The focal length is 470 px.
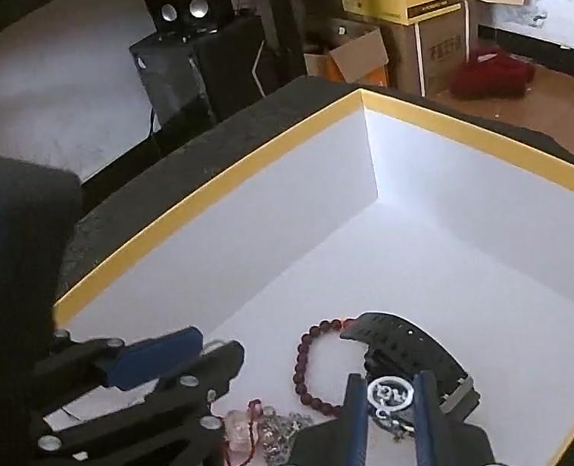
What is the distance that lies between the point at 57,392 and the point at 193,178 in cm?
35.7

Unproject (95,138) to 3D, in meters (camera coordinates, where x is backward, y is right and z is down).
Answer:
(-1.286, -0.582, -0.285)

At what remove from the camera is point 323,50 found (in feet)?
4.16

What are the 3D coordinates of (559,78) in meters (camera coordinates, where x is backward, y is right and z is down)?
(-1.307, 0.880, -0.550)

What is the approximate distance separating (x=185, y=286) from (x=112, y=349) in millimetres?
119

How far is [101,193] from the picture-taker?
1.37 meters

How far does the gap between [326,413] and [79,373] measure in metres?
0.15

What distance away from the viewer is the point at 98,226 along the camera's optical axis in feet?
1.58

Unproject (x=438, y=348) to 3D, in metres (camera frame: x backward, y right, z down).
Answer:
(-0.207, 0.071, 0.055)

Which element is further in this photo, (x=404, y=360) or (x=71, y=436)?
(x=404, y=360)

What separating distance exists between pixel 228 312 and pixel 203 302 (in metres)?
0.03

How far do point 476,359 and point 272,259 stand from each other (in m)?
0.16

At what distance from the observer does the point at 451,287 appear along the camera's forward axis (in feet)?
0.99

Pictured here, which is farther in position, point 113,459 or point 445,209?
point 445,209

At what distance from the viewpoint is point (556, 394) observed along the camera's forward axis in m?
0.22

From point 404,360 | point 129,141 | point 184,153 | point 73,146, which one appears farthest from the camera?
point 129,141

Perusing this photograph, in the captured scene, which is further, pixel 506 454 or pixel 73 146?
pixel 73 146

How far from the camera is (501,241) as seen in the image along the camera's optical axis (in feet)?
0.95

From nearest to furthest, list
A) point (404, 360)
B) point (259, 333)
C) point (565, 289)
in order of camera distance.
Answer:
point (404, 360) → point (565, 289) → point (259, 333)

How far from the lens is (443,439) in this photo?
0.272 ft

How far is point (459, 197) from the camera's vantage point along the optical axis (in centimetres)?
30.0

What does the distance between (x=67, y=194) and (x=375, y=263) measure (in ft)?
0.90

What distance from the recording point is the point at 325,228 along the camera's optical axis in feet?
1.18
